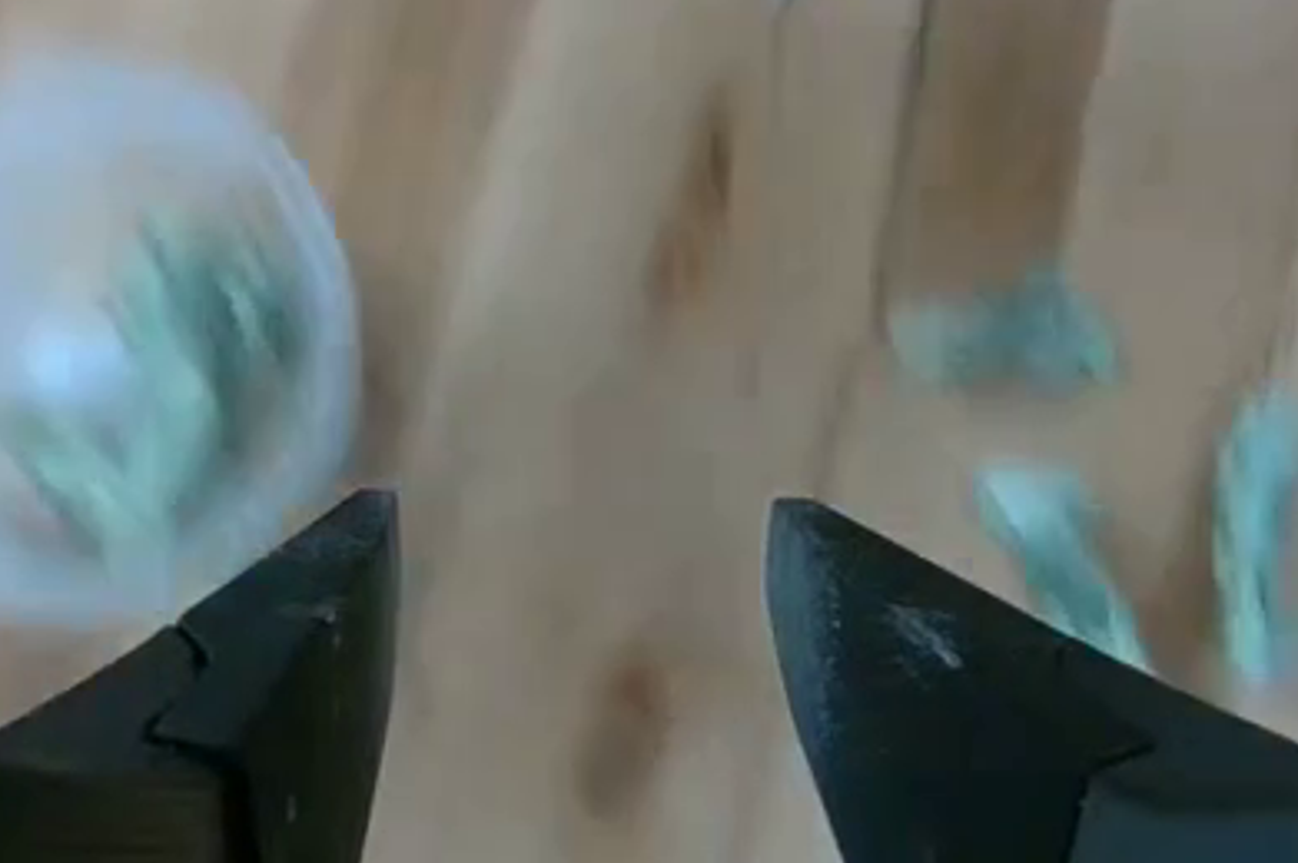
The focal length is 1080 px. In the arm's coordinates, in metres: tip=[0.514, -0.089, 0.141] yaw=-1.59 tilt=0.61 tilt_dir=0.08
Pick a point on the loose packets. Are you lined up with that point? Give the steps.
Loose packets: at (1044, 509)
Where the gripper would land if it went straight down: (593, 606)
Gap right in the picture ≈ 0.097 m
Gap up in the picture ≈ 0.021 m
Picture right, in the arm's axes = (cos(yaw), sin(yaw)) = (cos(-1.59), sin(-1.59)) = (-0.019, -1.000)
Picture up, in the arm's axes = (-sin(yaw), cos(yaw)) = (1.000, -0.019)
Move = gap right × picture right + gap up × picture up = 0.097 × (-0.019, -1.000) + 0.021 × (1.000, -0.019) = (0.019, -0.097) m
Goal = tip + move = (0.514, -0.089) + (0.019, -0.097) = (0.533, -0.186) m
Distance to move = √(0.019² + (-0.097)²) = 0.099 m
Lined up (within 0.02 m)? 0.099 ≥ 0.02, so no
